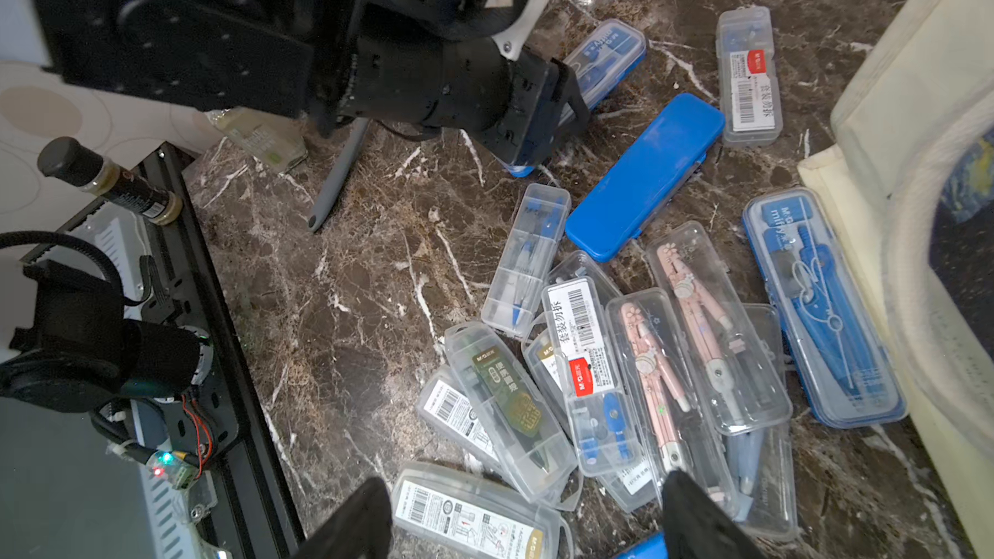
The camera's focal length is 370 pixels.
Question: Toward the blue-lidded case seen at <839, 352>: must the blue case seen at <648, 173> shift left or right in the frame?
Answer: right

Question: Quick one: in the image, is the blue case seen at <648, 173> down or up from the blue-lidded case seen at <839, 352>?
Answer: up

